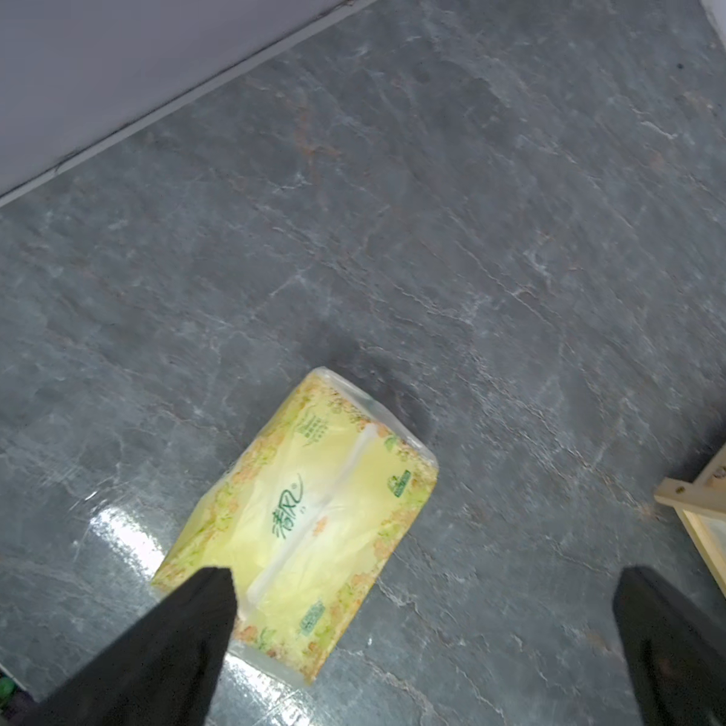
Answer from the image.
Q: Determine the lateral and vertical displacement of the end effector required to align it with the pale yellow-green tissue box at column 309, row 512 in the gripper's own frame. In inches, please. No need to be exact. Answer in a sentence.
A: The sideways and vertical offset from the gripper's axis to the pale yellow-green tissue box at column 309, row 512 is 2 inches to the left and 3 inches down.
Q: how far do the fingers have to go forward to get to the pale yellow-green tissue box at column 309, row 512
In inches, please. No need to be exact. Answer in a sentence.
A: The forward distance from the fingertips along the gripper's pointing direction to the pale yellow-green tissue box is 4 inches.
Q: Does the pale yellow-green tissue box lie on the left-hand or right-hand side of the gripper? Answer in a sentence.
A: In this image, the pale yellow-green tissue box sits on the gripper's left.
